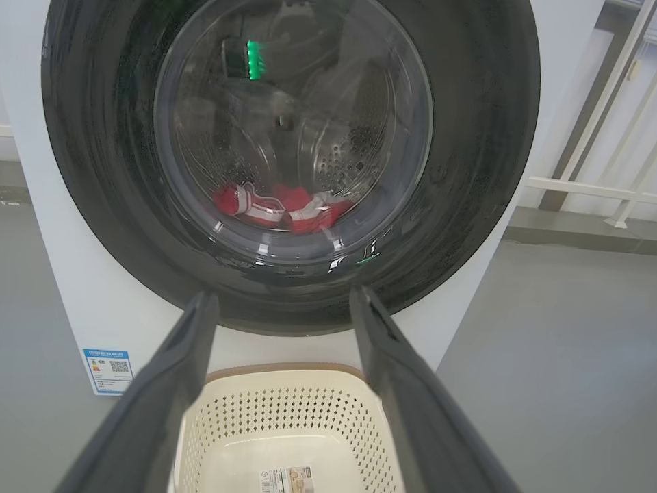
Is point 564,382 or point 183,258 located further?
point 564,382

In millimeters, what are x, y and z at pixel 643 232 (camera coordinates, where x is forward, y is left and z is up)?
(1370, -1208, 55)

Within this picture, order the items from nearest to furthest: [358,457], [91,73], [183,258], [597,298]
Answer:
[91,73] < [183,258] < [358,457] < [597,298]

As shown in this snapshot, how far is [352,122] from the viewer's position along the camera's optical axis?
398 mm

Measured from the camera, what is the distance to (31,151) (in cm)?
30.6

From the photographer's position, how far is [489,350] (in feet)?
2.632

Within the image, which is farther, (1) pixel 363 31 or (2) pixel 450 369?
(2) pixel 450 369

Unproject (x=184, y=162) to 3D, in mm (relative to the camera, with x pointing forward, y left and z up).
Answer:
(377, 170, 98)

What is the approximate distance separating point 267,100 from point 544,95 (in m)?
0.295

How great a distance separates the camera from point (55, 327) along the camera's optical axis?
62.6 centimetres

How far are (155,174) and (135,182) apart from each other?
2.3 cm

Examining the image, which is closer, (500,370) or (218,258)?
(218,258)

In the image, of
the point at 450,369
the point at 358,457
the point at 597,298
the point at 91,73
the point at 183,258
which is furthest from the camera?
the point at 597,298

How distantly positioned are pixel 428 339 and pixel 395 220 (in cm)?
23.1

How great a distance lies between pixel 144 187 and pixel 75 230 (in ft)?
0.356

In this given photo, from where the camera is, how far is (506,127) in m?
0.334

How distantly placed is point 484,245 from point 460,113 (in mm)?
194

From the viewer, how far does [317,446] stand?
0.531m

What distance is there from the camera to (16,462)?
1.379 feet

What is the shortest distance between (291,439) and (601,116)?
4.616 ft

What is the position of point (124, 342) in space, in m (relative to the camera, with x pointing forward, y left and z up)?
(0.454, 0.294, -0.138)

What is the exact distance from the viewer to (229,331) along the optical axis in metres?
0.471

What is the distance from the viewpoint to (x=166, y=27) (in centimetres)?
27.4
